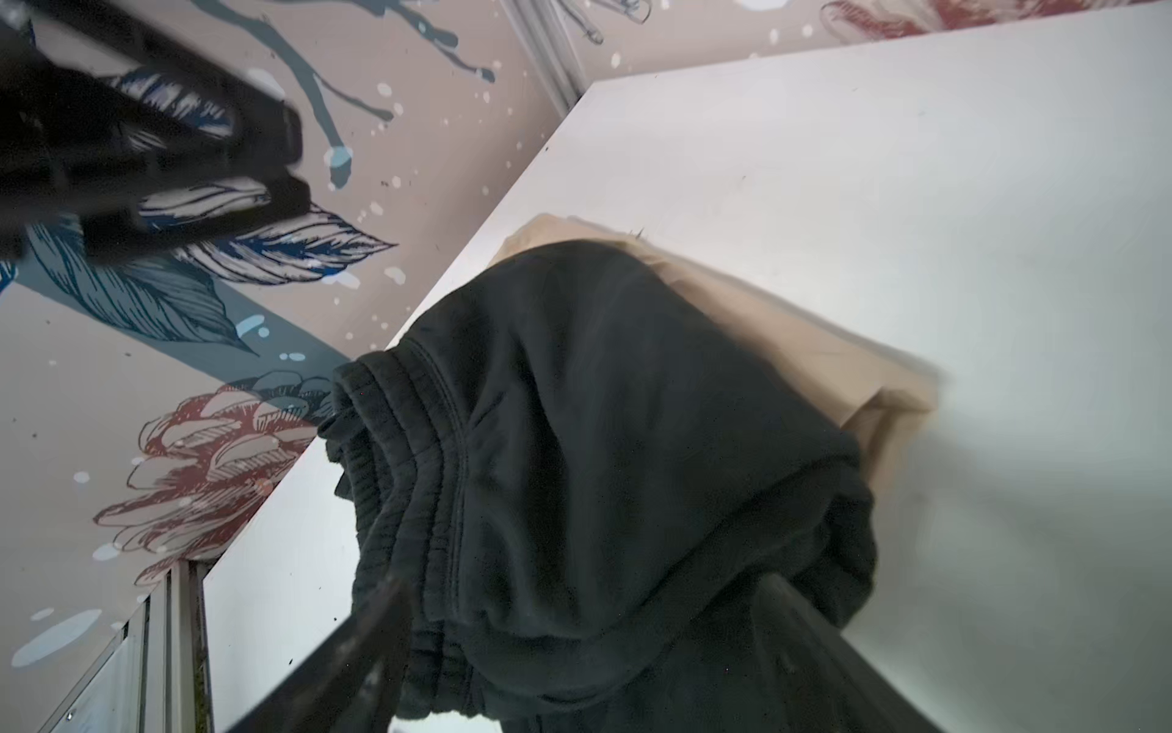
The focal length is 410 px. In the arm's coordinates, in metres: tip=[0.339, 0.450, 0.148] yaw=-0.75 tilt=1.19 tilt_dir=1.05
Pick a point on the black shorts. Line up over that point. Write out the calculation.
Black shorts: at (603, 444)
Spot straight below the gripper: (672, 628)
Gap right in the picture ≈ -0.018 m
Gap up in the picture ≈ 0.064 m
Picture right, in the arm's axes = (cos(yaw), sin(yaw)) = (cos(-0.75), sin(-0.75)) = (0.732, -0.682)
Picture up, in the arm's axes = (-sin(yaw), cos(yaw)) = (0.682, 0.732)
Move = gap right * picture right + gap up * picture up = -0.018 * (0.732, -0.682) + 0.064 * (0.682, 0.732) = (0.030, 0.059) m
Target = tip + move = (0.339, 0.450) + (0.030, 0.059) = (0.369, 0.509) m
Length of the move = sqrt(0.030^2 + 0.059^2) = 0.066 m
Already lined up (within 0.02 m)? 0.066 >= 0.02, so no
